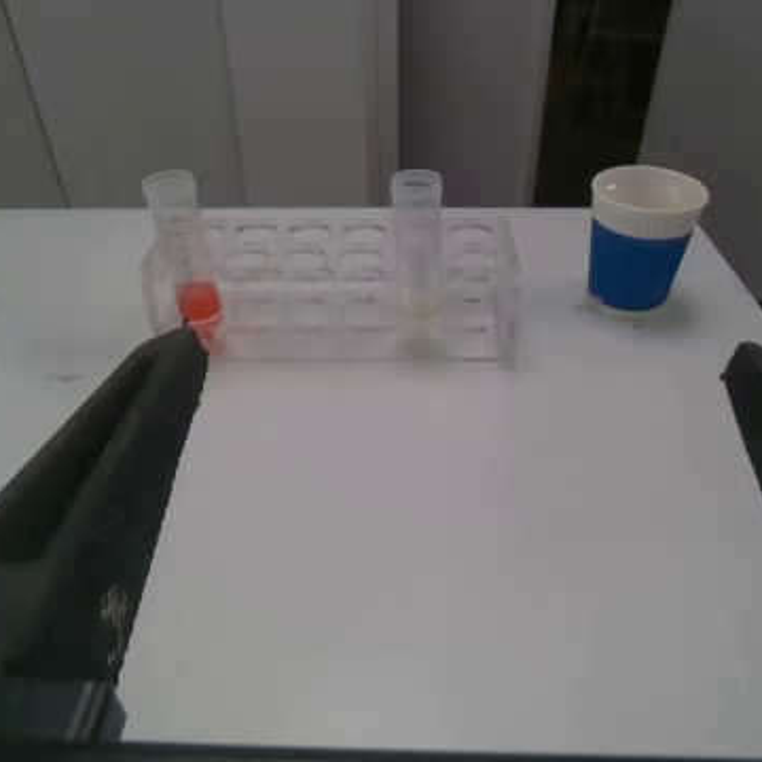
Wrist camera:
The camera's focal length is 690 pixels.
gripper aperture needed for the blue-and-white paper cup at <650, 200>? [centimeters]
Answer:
6.3 centimeters
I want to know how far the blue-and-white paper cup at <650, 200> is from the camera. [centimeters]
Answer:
49.5 centimeters
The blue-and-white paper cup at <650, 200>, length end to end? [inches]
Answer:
4.0 inches
